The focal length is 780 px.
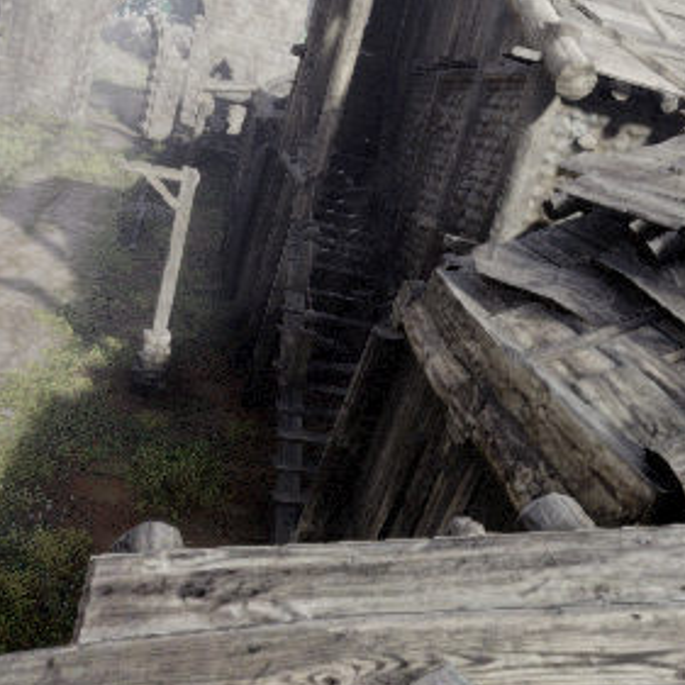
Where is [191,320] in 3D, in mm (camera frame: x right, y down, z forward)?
(-4099, -683, 21450)

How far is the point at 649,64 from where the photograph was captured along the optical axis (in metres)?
11.5

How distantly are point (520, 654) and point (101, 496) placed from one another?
11.2m

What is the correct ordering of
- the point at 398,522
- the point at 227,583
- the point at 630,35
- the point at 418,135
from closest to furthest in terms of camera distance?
the point at 227,583, the point at 398,522, the point at 630,35, the point at 418,135

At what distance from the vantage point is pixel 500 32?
513 inches

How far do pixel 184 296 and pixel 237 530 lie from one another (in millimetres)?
9783

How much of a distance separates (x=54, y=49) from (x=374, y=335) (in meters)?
39.9

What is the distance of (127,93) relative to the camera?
5543 centimetres

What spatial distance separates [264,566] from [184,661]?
57cm

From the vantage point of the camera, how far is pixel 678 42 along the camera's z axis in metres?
12.4

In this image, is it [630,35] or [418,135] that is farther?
[418,135]

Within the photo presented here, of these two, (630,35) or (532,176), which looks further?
(630,35)

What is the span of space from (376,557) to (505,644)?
66 cm

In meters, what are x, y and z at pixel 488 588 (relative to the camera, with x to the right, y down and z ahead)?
(0.57, 0.93, 3.09)

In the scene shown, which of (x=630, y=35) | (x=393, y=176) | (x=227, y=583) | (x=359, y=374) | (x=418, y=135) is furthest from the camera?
(x=393, y=176)

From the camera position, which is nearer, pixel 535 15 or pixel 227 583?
pixel 227 583

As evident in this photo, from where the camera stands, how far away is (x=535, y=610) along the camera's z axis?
2.96 meters

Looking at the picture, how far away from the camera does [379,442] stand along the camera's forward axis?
832 cm

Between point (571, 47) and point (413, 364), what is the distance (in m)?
5.74

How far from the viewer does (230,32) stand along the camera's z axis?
43.0 m

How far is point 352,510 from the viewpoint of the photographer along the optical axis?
28.5 feet

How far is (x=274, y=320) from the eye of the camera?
1667cm

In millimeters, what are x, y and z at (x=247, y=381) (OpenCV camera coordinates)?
(-2049, 777, 17208)
